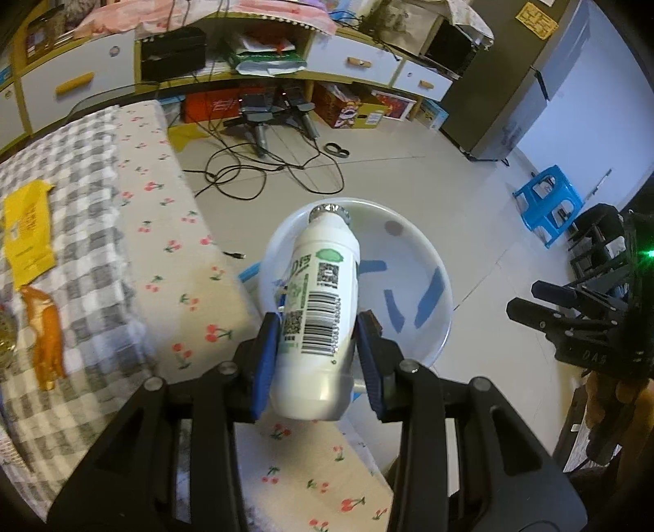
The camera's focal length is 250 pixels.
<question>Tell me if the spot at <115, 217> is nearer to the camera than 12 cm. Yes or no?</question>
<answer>No.</answer>
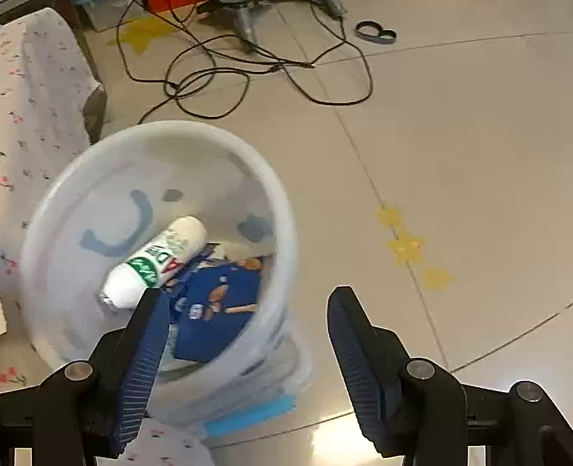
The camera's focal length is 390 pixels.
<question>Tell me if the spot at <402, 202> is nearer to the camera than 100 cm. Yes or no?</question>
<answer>Yes.</answer>
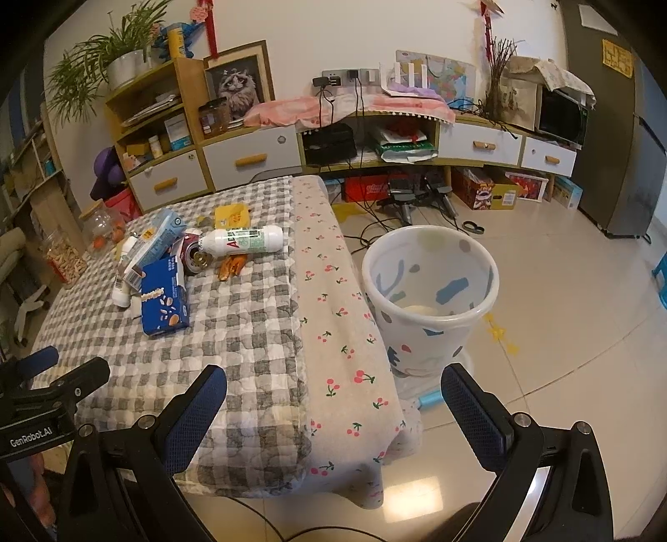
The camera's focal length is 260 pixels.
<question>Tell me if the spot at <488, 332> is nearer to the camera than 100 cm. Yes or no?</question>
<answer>Yes.</answer>
